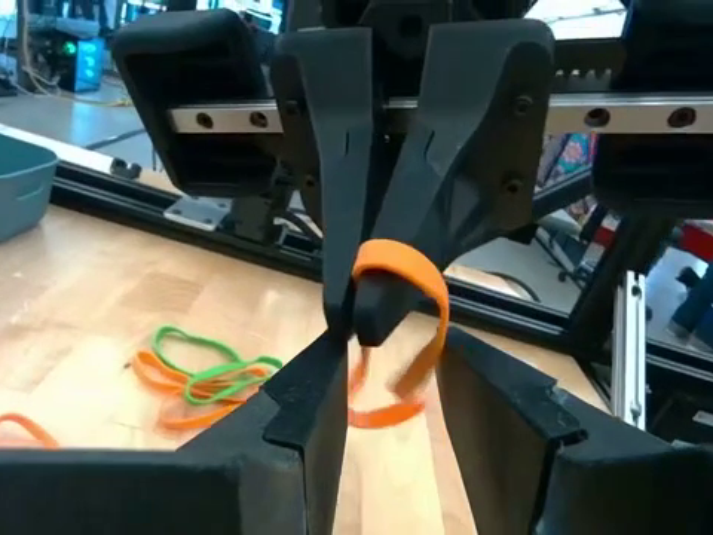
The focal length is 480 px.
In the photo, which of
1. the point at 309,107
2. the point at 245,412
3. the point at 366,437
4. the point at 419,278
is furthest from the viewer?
the point at 366,437

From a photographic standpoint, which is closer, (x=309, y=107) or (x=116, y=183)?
(x=309, y=107)

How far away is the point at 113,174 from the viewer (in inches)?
20.02

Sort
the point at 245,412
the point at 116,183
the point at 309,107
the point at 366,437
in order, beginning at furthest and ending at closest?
1. the point at 116,183
2. the point at 366,437
3. the point at 309,107
4. the point at 245,412

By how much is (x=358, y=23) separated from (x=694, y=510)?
14.1cm

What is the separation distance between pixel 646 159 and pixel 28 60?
467.6 centimetres

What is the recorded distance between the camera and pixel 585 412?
0.067 m

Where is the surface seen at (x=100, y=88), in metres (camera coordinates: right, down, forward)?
(-2.267, -1.581, 4.180)

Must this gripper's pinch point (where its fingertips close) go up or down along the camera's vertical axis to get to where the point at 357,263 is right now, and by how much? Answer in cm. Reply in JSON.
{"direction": "up", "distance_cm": 2.1}

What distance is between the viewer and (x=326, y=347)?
9.3cm

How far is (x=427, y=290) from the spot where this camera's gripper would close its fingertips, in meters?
0.020

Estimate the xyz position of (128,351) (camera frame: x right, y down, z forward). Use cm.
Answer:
(-14.6, 5.4, 30.3)

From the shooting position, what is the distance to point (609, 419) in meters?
0.065

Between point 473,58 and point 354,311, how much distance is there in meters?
0.066

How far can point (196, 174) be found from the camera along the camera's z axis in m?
0.175

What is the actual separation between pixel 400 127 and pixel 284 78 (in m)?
0.035

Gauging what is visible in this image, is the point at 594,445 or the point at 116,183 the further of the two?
the point at 116,183

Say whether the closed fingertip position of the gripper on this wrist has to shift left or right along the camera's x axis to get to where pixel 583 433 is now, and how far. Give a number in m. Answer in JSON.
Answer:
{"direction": "right", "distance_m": 0.021}

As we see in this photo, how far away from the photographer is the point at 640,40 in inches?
4.89

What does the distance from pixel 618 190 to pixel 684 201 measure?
17 mm

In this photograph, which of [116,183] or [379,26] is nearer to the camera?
[379,26]

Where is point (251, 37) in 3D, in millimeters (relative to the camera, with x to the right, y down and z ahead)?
(-33, -72, 151)

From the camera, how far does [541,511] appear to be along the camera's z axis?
61 mm

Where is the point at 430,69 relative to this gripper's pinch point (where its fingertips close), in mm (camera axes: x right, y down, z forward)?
(10, -67, 6)

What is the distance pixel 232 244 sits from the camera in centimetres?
46.7

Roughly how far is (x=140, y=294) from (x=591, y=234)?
3659 millimetres

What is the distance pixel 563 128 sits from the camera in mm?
134
